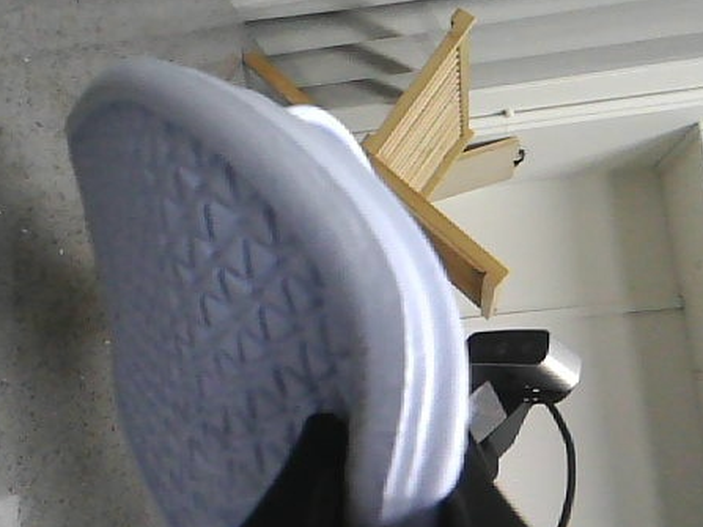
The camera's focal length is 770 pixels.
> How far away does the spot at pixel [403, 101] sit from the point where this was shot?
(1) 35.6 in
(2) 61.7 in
(1) 35.6 in
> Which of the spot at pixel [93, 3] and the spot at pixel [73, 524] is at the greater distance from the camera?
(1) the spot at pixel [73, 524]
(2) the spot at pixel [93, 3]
(2) the spot at pixel [93, 3]
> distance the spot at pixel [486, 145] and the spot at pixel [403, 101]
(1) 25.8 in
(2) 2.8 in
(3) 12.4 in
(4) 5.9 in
(1) 25.8 in
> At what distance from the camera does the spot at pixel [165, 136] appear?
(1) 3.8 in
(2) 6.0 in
(2) 6.0 in
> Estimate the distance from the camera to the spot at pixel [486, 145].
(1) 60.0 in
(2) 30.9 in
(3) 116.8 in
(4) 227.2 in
(1) 60.0 in
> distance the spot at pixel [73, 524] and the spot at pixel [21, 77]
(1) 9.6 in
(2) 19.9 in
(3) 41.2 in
(1) 9.6 in
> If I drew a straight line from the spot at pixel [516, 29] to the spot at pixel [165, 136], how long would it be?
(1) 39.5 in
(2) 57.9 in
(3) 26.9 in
(1) 39.5 in
